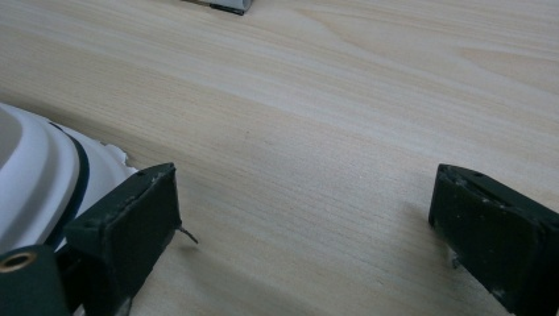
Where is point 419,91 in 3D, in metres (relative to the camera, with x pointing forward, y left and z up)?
(0.138, -0.068, 0.032)

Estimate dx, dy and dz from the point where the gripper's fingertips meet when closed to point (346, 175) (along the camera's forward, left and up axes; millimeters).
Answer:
(7, -19, -1)

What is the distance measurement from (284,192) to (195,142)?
0.05m

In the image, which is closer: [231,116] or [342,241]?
[342,241]

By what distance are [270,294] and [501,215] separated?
0.07m

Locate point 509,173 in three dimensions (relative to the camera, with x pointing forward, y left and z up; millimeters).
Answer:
(116, -94, -6)

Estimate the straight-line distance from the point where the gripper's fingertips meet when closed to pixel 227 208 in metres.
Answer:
0.03

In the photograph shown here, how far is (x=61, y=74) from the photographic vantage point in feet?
0.51

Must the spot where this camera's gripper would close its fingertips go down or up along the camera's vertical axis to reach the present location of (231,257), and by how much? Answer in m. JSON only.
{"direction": "down", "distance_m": 0.031}

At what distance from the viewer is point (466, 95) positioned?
13.5 cm

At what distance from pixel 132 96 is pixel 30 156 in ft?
0.23

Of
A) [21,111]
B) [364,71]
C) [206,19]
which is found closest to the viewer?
[21,111]

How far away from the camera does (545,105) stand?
12.9 centimetres

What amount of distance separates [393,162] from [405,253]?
0.04 metres

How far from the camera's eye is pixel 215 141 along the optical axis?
0.13 m

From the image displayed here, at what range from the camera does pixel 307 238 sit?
0.11 metres

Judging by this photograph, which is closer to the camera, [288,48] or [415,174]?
[415,174]

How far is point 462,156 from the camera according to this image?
12.1 centimetres

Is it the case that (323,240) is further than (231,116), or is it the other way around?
(231,116)

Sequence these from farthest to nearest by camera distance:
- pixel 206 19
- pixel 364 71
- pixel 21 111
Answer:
pixel 206 19 > pixel 364 71 > pixel 21 111

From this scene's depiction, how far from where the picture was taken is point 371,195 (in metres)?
0.12

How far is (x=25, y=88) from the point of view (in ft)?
0.50

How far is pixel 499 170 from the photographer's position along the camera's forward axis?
0.383 ft

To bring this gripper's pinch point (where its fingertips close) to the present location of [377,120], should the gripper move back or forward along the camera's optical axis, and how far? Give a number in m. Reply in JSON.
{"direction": "forward", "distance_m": 0.019}

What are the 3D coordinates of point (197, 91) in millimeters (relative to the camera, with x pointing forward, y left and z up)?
(146, 42, 34)

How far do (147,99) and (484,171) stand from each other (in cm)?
15.8

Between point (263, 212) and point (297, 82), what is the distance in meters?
0.07
